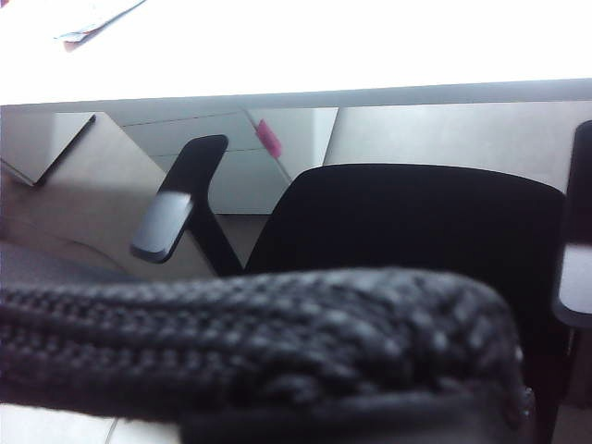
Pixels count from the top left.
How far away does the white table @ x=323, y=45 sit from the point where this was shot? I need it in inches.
Roughly 19.8 in.
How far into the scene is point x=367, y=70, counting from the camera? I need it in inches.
Roughly 17.7 in.
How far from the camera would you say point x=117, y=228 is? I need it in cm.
Approximately 181.9 cm.
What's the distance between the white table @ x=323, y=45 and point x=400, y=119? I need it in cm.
They're about 106.9 cm apart.
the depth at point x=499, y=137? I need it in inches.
I'd say 52.0 in.
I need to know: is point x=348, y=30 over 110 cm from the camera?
no
